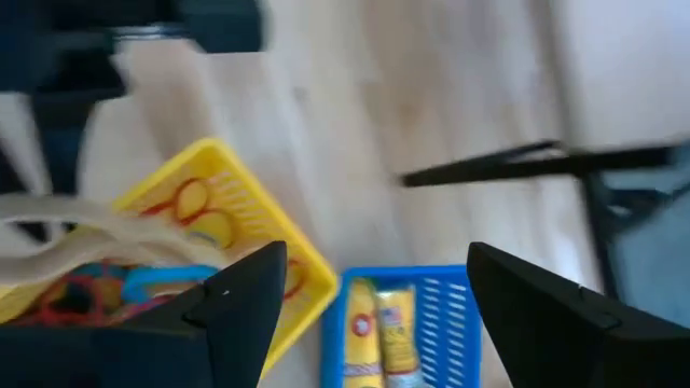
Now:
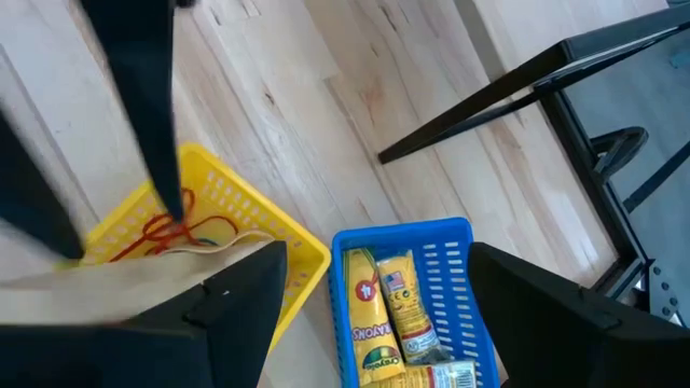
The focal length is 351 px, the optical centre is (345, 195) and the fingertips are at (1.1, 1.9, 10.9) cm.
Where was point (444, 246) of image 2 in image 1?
[448, 286]
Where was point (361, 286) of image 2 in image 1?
[359, 319]
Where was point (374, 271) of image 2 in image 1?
[374, 305]
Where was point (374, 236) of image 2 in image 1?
[382, 275]
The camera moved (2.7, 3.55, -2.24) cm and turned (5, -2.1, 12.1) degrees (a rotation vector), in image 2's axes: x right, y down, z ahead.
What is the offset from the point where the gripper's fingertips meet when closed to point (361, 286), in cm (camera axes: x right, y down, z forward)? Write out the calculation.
In image 1: (359, 319)
Lens distortion: small
Corrected for the turn = (359, 319) rotated by (-5, 2.1, -12.1) degrees = (403, 348)
Disparity in y = 348 - 286 = 62 px
Pixels from centre = 348 - 195 = 153 px
Depth = (focal length * move down - pixels from centre * move ahead) / disparity = (351 * 3.55 - 153 * (-2.24)) / 62 = (1246.05 - (-342.72)) / 62 = 1588.77 / 62 = 25.6 cm
Right of the camera = (x - centre x) * depth / focal length = (361 - 345) * 25.6 / 351 = 1.2 cm
Down from the camera = (y - centre y) * depth / focal length = (286 - 195) * 25.6 / 351 = 6.6 cm
Offset = (right, down, depth) - fingertips = (1.2, 6.6, 25.6) - (1.1, 1.9, 10.9) = (0.1, 4.7, 14.7) cm
Would closing now pinch that exact spot? no
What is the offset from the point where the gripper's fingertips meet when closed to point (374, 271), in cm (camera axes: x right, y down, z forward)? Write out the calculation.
In image 1: (374, 305)
Lens distortion: small
Corrected for the turn = (374, 305) rotated by (-5, 2.1, -12.1) degrees = (415, 330)
Disparity in y = 330 - 271 = 59 px
Pixels from centre = 330 - 195 = 135 px
Depth = (focal length * move down - pixels from centre * move ahead) / disparity = (351 * 3.55 - 135 * (-2.24)) / 59 = (1246.05 - (-302.4)) / 59 = 1548.45 / 59 = 26.2 cm
Right of the camera = (x - centre x) * depth / focal length = (374 - 345) * 26.2 / 351 = 2.2 cm
Down from the camera = (y - centre y) * depth / focal length = (271 - 195) * 26.2 / 351 = 5.7 cm
Offset = (right, down, depth) - fingertips = (2.2, 5.7, 26.2) - (1.1, 1.9, 10.9) = (1.1, 3.8, 15.3) cm
Would closing now pinch that exact spot? no
